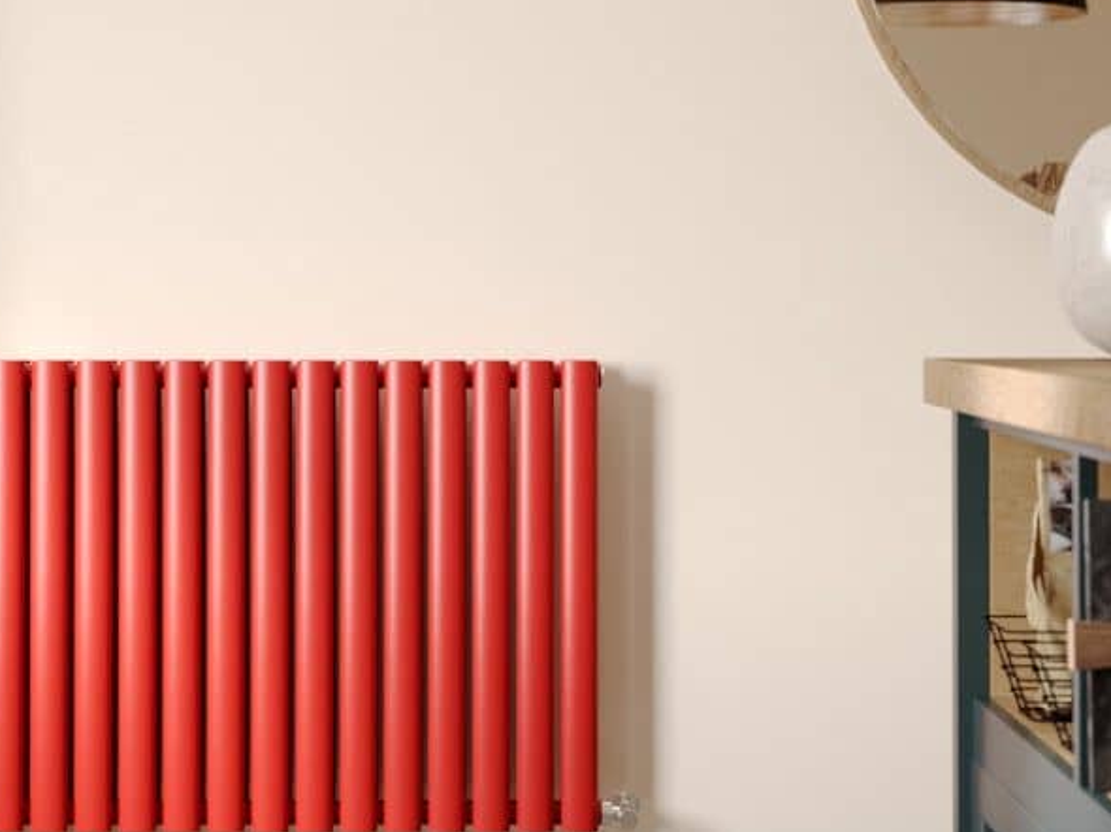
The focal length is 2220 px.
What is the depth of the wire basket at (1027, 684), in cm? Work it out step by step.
Edge pixels: (1052, 628), (1068, 753)
Actual size ≈ 11.9 cm
Size in pixels = √((1068 - 1052)² + (753 - 628)²) = 126 px
Distance = focal length × actual size / size in pixels = 2220 × 11.9 / 126 = 209.7 cm
